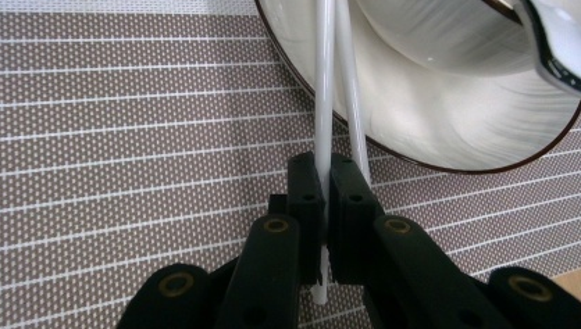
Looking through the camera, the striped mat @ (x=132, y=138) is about twelve centimetres away.
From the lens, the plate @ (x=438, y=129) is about fifteen centimetres away.
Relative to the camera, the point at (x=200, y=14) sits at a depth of thirteen centimetres.
